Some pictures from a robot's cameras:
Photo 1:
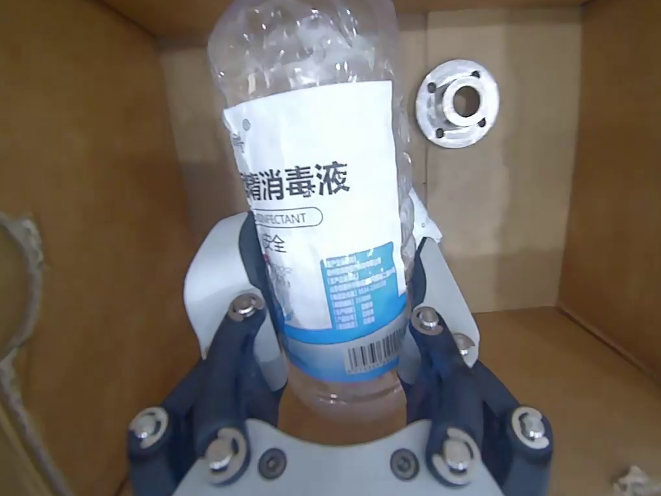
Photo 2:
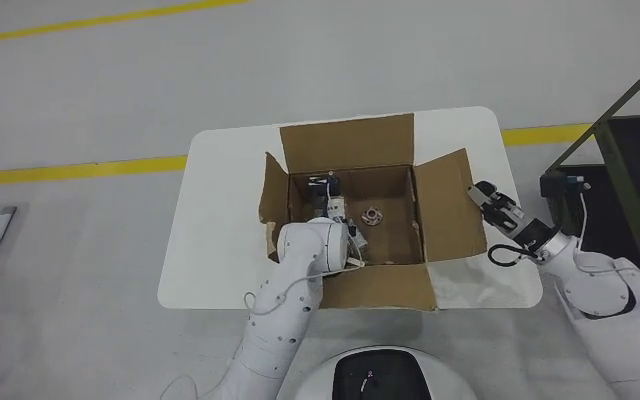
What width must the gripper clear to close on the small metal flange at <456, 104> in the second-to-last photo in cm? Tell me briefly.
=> Edge to edge, the small metal flange at <456, 104> in the second-to-last photo spans 6 centimeters.
